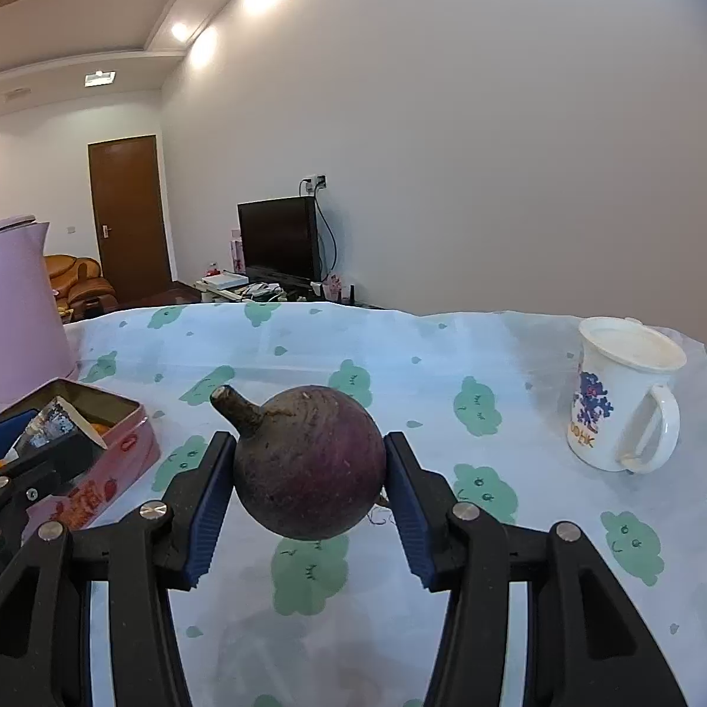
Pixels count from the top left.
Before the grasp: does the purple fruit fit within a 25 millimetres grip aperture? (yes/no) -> no
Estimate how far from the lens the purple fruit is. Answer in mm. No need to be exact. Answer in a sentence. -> Measured from the camera, the purple fruit is 93 millimetres away.
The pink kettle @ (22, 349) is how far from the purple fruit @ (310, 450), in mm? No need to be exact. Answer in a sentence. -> The vector from the purple fruit @ (310, 450) to the pink kettle @ (22, 349) has a length of 414 millimetres.
